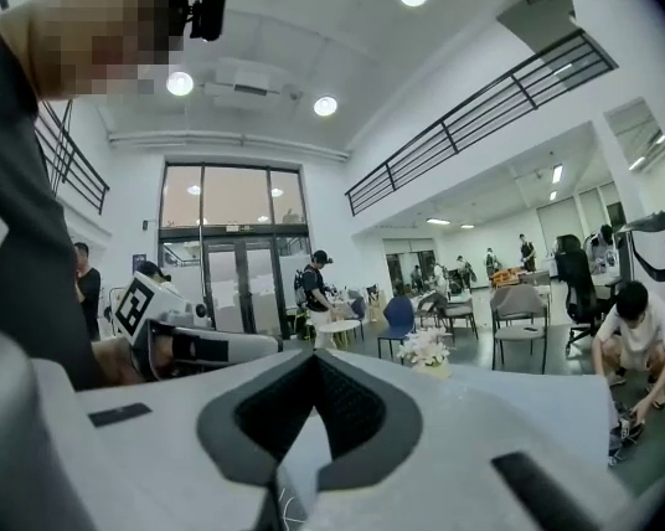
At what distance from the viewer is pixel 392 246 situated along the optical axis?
5.669 meters

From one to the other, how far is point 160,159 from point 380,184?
4965mm

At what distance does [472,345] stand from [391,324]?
3.922 feet

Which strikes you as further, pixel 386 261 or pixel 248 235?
pixel 386 261

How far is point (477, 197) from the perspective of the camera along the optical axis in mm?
3522

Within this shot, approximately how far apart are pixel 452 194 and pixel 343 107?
3036 millimetres

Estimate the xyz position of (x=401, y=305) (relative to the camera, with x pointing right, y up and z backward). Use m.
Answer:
(0.898, -0.526, -2.372)

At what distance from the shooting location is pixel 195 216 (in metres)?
3.360

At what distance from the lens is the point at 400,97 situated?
3.133 m

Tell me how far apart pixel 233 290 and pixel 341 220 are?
10.460 feet

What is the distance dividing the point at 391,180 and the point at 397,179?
0.173 m

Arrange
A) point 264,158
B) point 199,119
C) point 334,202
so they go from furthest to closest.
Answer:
point 334,202, point 264,158, point 199,119

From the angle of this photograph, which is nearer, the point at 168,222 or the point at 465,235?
the point at 168,222

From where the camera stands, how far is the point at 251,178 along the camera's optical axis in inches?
164.16

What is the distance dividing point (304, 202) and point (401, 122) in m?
2.981

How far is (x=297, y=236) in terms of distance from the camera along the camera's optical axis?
14.982 feet

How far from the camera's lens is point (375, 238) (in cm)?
539.3

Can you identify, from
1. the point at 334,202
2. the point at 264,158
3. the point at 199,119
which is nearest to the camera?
the point at 199,119

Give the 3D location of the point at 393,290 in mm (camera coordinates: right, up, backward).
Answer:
(1826, -758, -5470)

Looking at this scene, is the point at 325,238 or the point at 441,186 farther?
the point at 325,238

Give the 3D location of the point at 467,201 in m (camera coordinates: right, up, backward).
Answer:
(3.087, 1.411, -3.683)

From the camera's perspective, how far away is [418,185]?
10.757 feet

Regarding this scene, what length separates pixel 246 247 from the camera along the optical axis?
392.2cm
